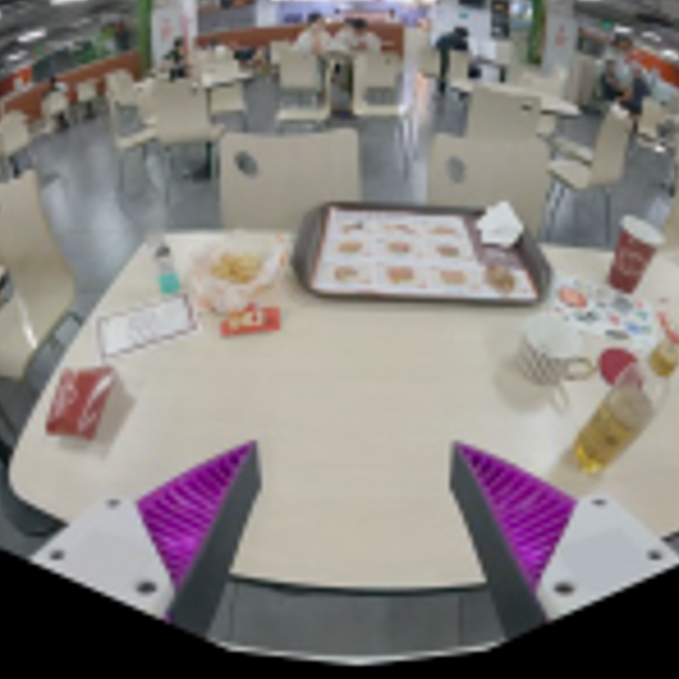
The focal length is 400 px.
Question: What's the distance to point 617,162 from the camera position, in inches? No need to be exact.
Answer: 61 in

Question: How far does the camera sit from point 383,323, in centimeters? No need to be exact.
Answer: 55 cm

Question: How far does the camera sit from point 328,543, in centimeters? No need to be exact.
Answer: 34 cm

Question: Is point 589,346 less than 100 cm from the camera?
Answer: yep

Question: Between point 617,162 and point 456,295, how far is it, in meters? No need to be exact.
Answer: 1.78 m

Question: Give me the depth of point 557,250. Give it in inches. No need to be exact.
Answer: 27 in

